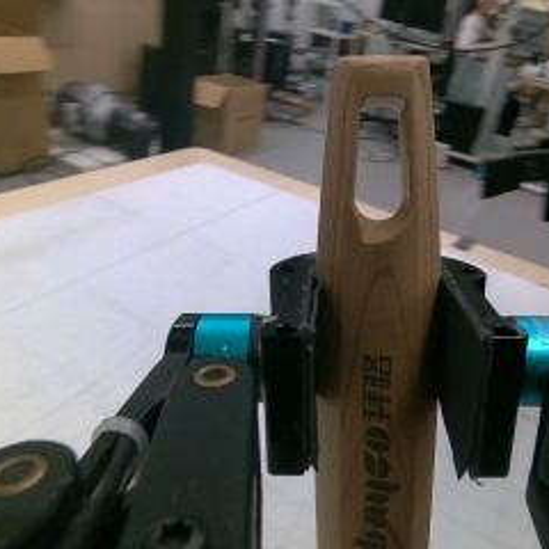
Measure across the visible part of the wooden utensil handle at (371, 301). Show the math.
True size ≈ 1.9 cm
Opposite edges: (321, 301), (435, 301)
Size in the image = 435 − 321 = 114 px
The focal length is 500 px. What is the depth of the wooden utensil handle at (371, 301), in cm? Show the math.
Depth = focal length × true size ÷ size in the image = 500 × 1.9 ÷ 114 = 8.3 cm
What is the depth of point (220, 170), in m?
0.688
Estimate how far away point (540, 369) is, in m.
0.076
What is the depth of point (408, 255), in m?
0.077
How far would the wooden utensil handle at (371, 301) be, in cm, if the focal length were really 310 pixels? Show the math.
Depth = focal length × true size ÷ size in the image = 310 × 1.9 ÷ 114 = 5.2 cm
